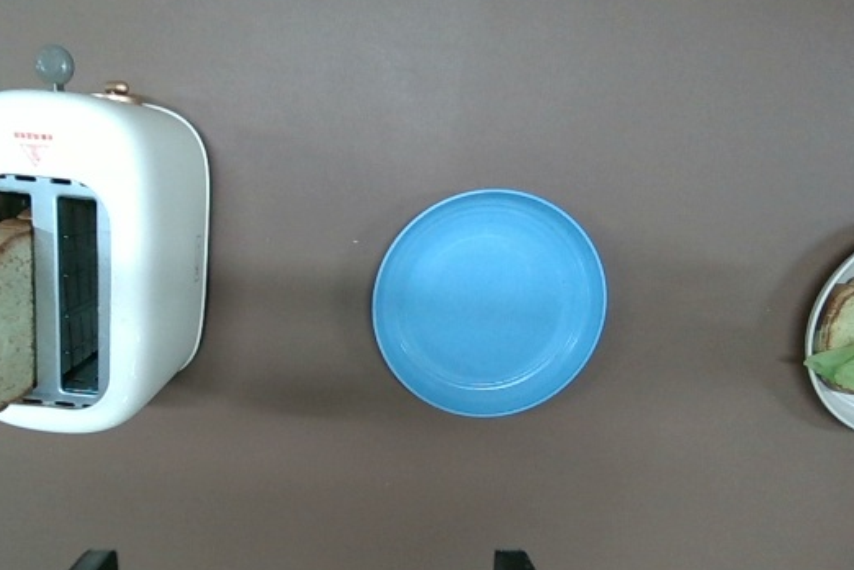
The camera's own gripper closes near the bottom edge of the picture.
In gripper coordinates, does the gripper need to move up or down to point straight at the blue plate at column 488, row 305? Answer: Up
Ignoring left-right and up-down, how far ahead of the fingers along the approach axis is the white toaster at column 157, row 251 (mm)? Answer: 260 millimeters
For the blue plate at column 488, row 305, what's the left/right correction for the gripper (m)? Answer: Right: 0.132 meters
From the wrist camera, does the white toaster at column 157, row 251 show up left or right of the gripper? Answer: Left
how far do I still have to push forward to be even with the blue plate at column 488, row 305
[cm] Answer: 39.8 centimeters
